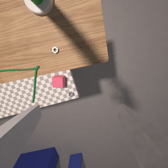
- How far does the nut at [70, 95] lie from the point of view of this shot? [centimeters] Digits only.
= 41
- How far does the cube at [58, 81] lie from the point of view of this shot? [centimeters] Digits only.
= 36
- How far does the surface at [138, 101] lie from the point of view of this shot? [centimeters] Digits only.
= 136
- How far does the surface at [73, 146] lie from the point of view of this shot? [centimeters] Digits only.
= 163
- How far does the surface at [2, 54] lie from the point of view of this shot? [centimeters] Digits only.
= 38
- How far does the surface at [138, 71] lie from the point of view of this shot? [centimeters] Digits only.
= 125
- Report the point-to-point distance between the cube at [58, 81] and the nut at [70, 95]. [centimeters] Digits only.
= 8
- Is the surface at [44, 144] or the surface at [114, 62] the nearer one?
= surface at [114, 62]
